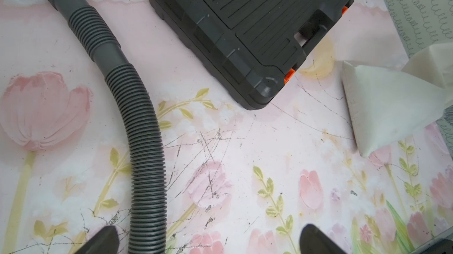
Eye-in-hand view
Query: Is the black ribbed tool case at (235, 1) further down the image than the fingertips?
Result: No.
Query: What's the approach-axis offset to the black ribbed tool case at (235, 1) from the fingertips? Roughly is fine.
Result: 31 centimetres along the approach axis.
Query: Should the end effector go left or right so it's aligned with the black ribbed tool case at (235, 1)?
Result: Pretty sure it's right.
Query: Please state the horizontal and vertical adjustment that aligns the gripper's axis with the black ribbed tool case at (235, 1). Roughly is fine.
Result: It's 4 centimetres to the right and 11 centimetres up.
